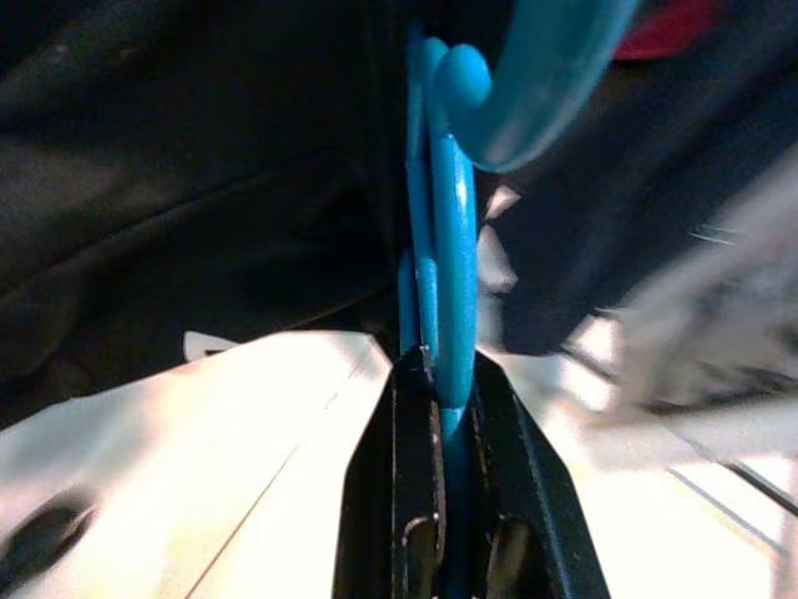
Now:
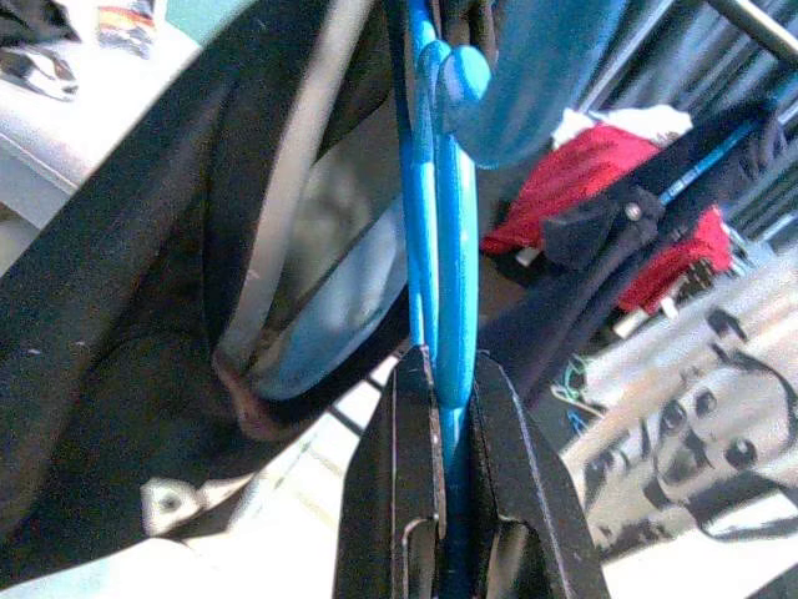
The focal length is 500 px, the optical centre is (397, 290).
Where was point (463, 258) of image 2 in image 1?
moved
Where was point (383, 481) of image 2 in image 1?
on the gripper
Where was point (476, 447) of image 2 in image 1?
on the gripper
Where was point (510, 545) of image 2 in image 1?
on the gripper
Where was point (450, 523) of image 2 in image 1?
on the gripper
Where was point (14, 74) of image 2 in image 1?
out of view
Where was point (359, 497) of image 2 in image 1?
on the gripper
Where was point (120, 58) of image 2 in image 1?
out of view
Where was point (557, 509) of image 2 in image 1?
on the gripper
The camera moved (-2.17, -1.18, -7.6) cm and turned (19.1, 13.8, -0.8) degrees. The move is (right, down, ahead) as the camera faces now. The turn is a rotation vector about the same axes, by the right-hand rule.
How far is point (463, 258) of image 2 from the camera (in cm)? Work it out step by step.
In image 1: it moved, so can't triangulate
Depth by eye ≈ 7.5 cm
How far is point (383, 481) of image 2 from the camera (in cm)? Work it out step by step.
In image 1: it moves with the camera, so can't triangulate
Depth by eye ≈ 6.8 cm
